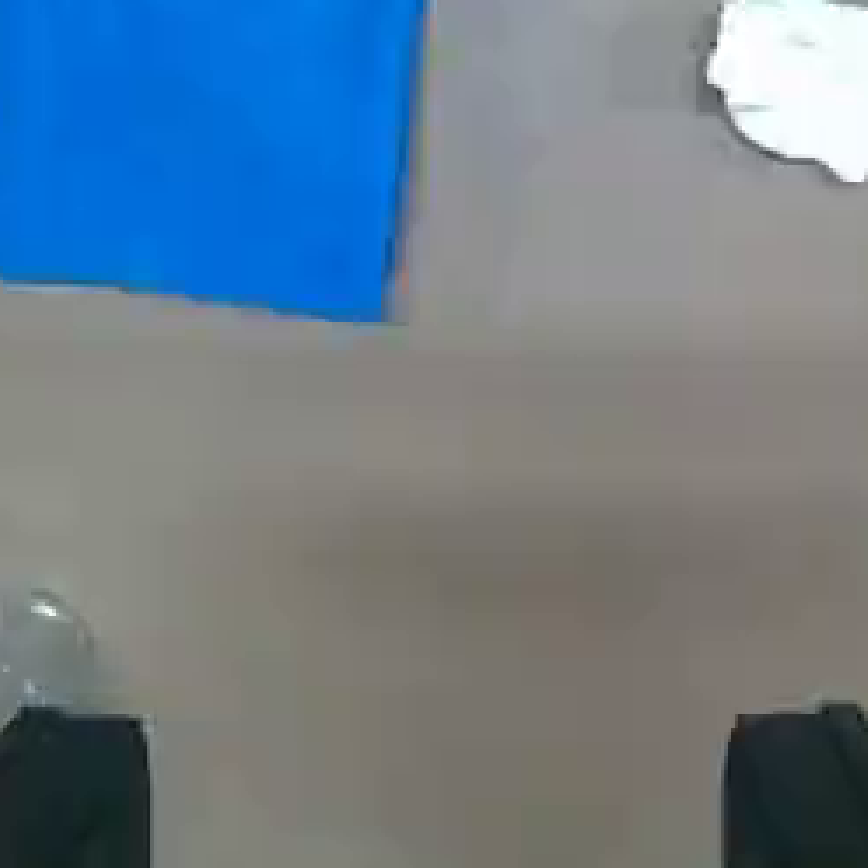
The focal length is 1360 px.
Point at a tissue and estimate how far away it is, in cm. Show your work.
Position in the image: (820, 85)
Edges: (784, 159), (843, 6)
Size in pixels = sqrt((843 - 784)**2 + (159 - 6)**2) = 164 px
Physical size ~ 6.6 cm
Distance from the camera = focal length * physical size / size in pixels = 1360 * 6.6 / 164 = 54.7 cm
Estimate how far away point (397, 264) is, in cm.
57.7
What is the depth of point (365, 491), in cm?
59.2
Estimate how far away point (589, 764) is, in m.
0.611
